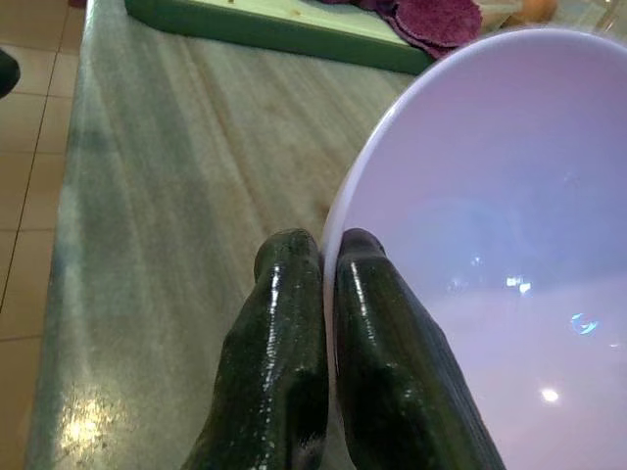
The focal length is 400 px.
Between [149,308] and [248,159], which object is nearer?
[149,308]

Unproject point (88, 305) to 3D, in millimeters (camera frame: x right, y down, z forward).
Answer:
(-79, 26, 138)

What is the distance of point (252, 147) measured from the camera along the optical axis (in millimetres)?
218

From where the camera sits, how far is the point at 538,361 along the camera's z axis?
0.142 meters

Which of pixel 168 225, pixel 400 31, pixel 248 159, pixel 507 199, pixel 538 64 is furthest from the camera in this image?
pixel 400 31

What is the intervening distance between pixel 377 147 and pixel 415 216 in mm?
43

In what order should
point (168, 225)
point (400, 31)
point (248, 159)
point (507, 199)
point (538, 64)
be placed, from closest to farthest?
point (538, 64), point (507, 199), point (168, 225), point (248, 159), point (400, 31)

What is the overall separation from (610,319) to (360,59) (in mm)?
258

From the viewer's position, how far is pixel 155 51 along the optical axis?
0.842 feet

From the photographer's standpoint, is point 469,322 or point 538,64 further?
point 469,322

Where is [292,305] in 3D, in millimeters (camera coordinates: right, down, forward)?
(-4, 13, 66)

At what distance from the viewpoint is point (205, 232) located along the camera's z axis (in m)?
0.172

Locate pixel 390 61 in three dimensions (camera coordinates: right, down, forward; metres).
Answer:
(0.064, -0.141, 0.331)

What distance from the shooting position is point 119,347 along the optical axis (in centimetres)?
13.2

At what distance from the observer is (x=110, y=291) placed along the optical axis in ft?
0.470

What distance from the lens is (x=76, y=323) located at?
0.437 ft

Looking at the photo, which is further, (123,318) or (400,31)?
(400,31)

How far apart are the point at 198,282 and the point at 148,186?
2.21 inches

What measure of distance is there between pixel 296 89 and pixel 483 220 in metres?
0.179

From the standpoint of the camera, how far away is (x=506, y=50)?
95mm

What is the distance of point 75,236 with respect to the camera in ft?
0.506

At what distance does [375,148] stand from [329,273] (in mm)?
30

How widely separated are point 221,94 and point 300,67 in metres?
0.078
